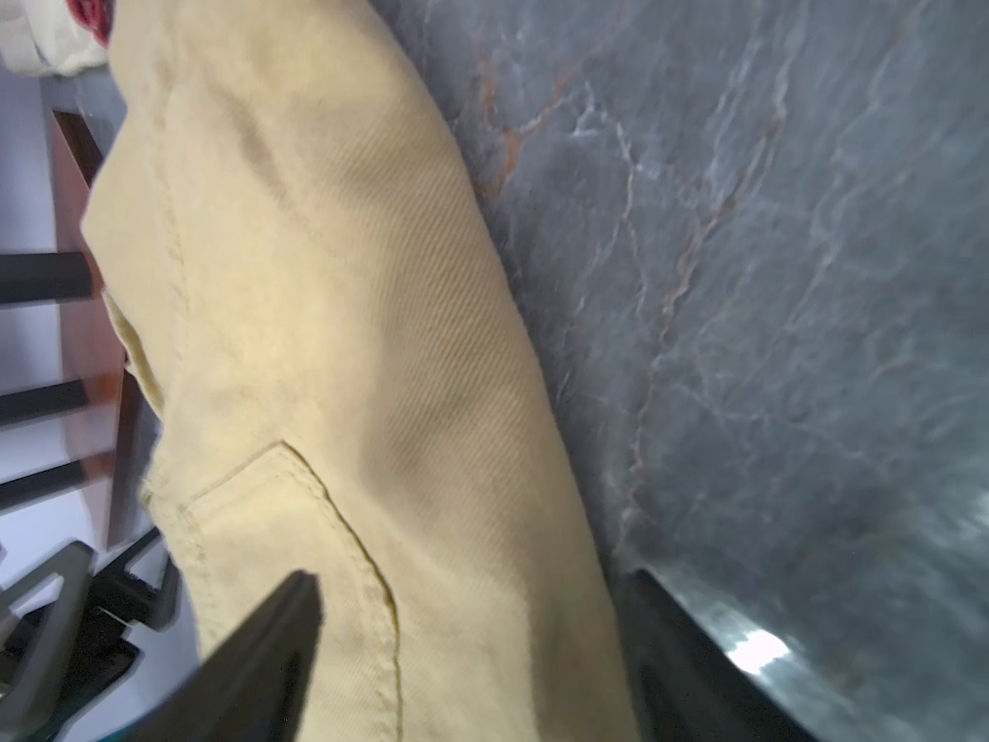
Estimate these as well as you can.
The left/right gap between the gripper fingers and the cloth near 360,452 measures 3 centimetres left.
From the wrist cam's viewpoint, getting the tool on the cloth near 360,452 means going up.
Counting only the direction the gripper points, the cloth near 360,452 is ahead of the jaw tips by 3 centimetres.
